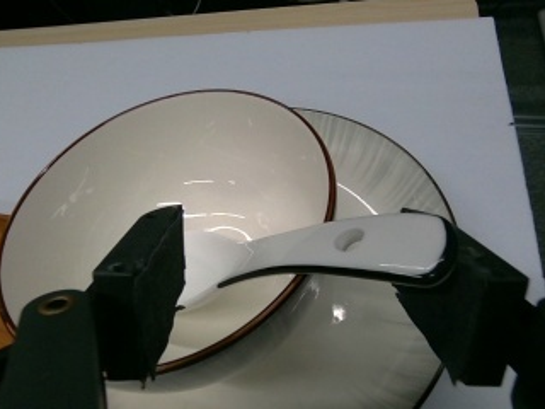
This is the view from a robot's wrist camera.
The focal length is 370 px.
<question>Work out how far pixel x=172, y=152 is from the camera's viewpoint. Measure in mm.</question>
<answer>About 162 millimetres</answer>
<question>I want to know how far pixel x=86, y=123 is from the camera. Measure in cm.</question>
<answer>About 28.3 centimetres</answer>
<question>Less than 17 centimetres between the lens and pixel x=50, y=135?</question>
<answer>No</answer>
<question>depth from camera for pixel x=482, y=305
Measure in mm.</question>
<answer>About 67 millimetres</answer>
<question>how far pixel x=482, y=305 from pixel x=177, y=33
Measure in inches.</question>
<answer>About 16.8 inches</answer>
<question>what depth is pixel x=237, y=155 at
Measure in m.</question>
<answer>About 0.161 metres</answer>
